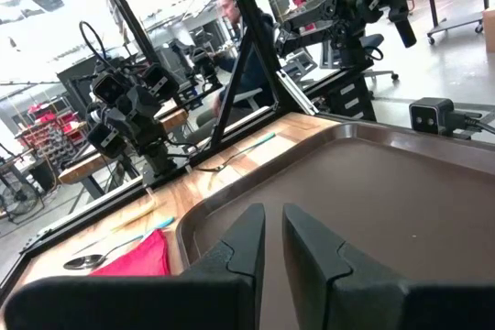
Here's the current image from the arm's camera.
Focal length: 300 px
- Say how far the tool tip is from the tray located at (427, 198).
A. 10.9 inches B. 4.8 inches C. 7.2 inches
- A
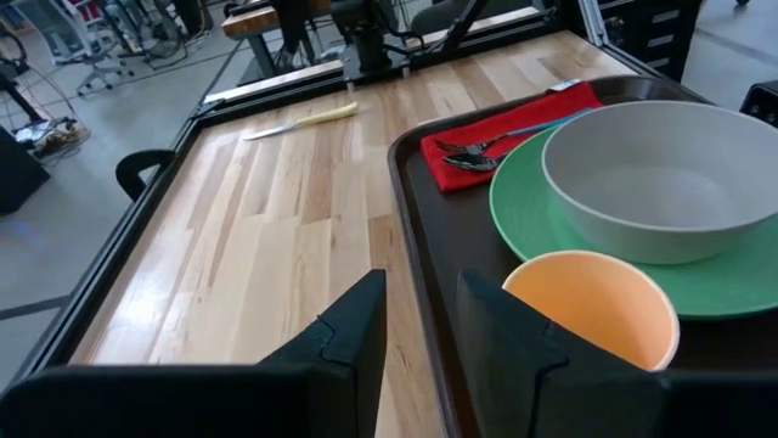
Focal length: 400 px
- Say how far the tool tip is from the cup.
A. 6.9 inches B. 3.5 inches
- A
